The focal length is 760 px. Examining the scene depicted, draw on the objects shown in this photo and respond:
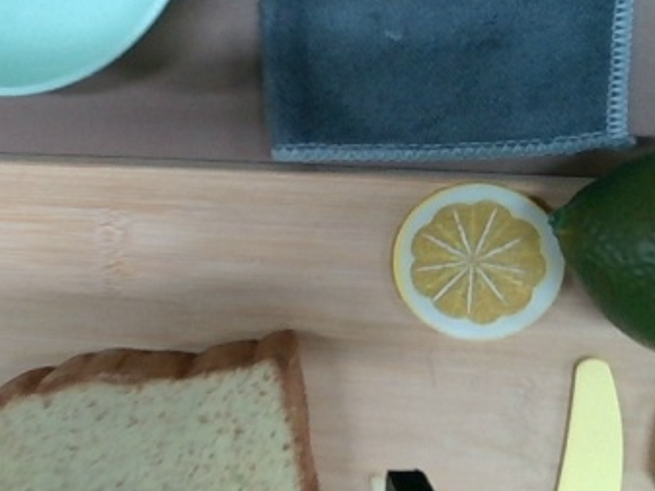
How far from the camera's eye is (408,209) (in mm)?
276

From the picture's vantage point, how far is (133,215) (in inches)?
11.13

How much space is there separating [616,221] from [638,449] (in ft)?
0.374

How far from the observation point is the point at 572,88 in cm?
26.8

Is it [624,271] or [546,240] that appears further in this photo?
[546,240]

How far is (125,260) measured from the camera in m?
0.289

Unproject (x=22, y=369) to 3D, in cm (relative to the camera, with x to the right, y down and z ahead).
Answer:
(-12.9, 5.3, 30.8)

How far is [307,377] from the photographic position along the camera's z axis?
0.986 feet

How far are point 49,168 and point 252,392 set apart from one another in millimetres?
115

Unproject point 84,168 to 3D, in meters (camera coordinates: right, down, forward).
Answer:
(-0.093, -0.029, 0.278)

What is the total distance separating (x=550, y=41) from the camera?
262mm

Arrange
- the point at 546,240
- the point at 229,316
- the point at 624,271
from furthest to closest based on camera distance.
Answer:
the point at 229,316
the point at 546,240
the point at 624,271

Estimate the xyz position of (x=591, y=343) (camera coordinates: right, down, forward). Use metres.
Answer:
(0.094, 0.035, 0.288)

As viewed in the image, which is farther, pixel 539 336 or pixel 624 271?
pixel 539 336

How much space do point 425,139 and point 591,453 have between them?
13.3 cm

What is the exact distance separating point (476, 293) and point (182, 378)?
11.3 centimetres

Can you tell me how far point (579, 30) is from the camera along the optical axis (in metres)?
0.261

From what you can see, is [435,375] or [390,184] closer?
[390,184]

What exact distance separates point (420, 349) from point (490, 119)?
0.089m

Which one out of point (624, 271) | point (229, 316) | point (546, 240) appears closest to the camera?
point (624, 271)

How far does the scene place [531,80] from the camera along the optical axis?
0.876 feet

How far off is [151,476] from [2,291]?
0.317ft

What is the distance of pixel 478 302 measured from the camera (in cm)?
28.2
